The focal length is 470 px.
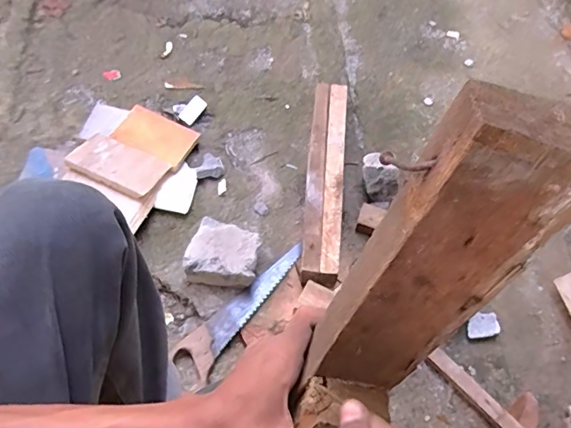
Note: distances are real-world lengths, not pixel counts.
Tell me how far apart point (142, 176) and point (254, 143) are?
0.927 ft

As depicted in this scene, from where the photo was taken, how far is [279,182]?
3.484 ft

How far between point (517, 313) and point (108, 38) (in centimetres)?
118.4

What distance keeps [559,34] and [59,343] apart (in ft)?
5.26

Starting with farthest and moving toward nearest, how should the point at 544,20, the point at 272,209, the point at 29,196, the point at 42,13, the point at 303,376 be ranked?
1. the point at 544,20
2. the point at 42,13
3. the point at 272,209
4. the point at 29,196
5. the point at 303,376

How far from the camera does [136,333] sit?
0.50m

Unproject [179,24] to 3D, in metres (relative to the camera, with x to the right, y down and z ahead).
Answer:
(-0.303, -0.540, 1.338)

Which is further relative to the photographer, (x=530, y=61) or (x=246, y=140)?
(x=530, y=61)

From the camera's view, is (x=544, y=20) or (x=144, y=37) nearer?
(x=144, y=37)

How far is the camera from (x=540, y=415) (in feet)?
2.74

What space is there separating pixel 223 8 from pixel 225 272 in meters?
0.90

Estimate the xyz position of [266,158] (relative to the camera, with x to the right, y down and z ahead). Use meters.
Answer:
(-0.046, -0.130, 1.106)

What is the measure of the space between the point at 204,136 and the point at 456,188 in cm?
97.1

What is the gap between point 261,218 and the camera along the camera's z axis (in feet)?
3.32

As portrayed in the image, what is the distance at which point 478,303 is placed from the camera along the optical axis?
0.800ft

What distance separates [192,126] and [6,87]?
0.44 m

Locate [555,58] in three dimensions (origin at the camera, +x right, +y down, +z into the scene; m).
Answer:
(0.782, -0.453, 1.384)

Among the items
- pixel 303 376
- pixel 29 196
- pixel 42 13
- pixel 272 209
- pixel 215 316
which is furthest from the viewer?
pixel 42 13

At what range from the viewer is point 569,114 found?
0.19 m

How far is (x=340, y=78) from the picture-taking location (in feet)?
4.11

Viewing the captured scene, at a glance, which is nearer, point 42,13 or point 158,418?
point 158,418

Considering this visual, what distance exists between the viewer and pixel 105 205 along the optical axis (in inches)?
16.27

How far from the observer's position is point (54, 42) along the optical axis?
121.7 centimetres
